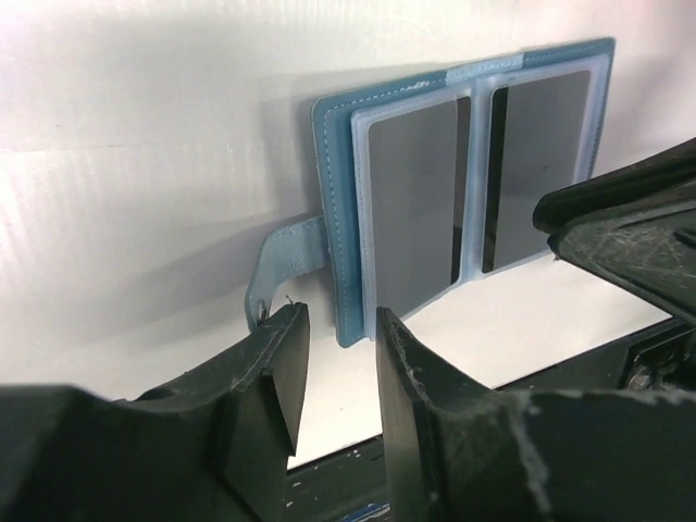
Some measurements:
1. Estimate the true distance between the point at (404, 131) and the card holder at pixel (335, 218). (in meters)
0.038 meters
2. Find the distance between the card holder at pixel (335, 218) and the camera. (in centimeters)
14.4 centimeters
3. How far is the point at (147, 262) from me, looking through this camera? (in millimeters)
137 millimeters
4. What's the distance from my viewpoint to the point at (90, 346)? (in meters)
0.141 meters
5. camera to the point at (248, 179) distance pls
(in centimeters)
14.1 centimeters
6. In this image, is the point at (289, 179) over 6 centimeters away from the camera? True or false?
true
